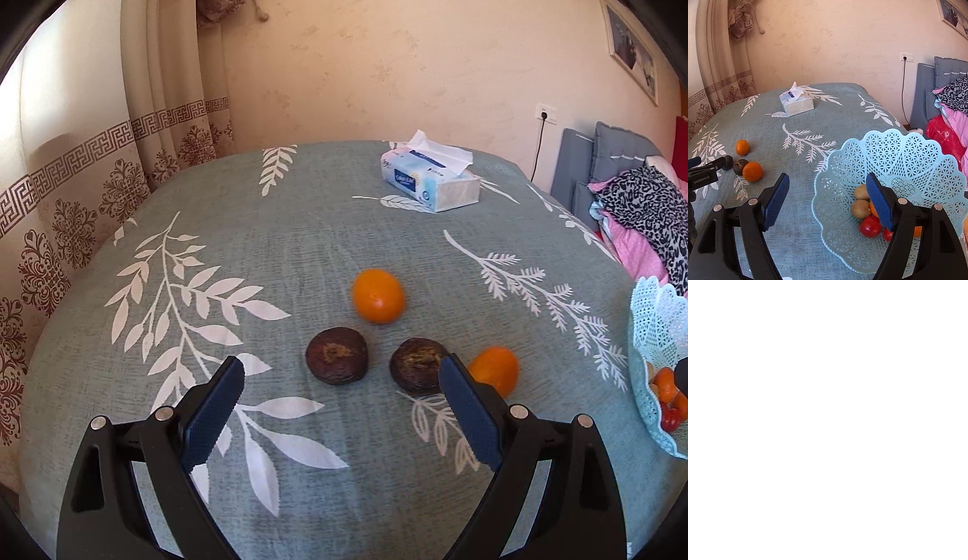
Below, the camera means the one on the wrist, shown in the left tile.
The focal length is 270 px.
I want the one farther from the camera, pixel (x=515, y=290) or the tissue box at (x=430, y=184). the tissue box at (x=430, y=184)
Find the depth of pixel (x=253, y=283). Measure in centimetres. 23.4 cm
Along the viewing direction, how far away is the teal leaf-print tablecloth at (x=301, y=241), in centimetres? 27.5 cm
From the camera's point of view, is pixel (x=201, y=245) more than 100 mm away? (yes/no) yes
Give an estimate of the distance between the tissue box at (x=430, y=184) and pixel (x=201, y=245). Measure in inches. 11.2 in
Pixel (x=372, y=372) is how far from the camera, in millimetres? 171 mm
